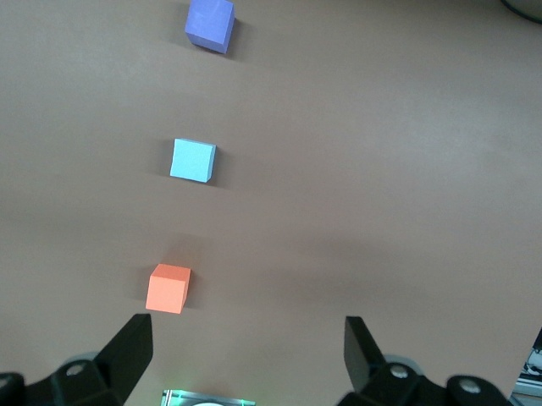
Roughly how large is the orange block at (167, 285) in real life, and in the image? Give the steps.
True size: about 8.0 cm
Edge pixels: (164, 311), (171, 266)
Size in the image = sqrt((171 - 164)^2 + (311 - 266)^2) = 46 px
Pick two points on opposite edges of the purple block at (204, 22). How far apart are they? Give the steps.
True size: about 6.8 cm
Edge pixels: (186, 18), (232, 28)
Size in the image = sqrt((232 - 186)^2 + (28 - 18)^2) = 47 px
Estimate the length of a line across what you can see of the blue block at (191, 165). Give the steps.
True size: about 6.1 cm
Edge pixels: (189, 179), (196, 141)
Size in the image = sqrt((196 - 189)^2 + (179 - 141)^2) = 39 px
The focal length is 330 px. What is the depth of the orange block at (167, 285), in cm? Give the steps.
Distance from the camera = focal length * true size / size in the image = 330 * 8.0 / 46 = 57.4 cm
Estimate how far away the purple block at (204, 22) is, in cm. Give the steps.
Distance from the camera = focal length * true size / size in the image = 330 * 6.8 / 47 = 47.7 cm
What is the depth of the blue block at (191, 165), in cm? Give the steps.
Distance from the camera = focal length * true size / size in the image = 330 * 6.1 / 39 = 51.6 cm
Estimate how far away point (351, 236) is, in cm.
63.3
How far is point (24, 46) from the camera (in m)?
0.52
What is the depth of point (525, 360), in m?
0.73
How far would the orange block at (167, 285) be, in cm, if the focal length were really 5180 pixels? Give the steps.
Distance from the camera = focal length * true size / size in the image = 5180 * 8.0 / 46 = 900.9 cm
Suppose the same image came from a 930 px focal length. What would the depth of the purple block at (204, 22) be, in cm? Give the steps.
Distance from the camera = focal length * true size / size in the image = 930 * 6.8 / 47 = 134.6 cm
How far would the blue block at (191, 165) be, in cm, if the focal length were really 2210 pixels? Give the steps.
Distance from the camera = focal length * true size / size in the image = 2210 * 6.1 / 39 = 345.7 cm
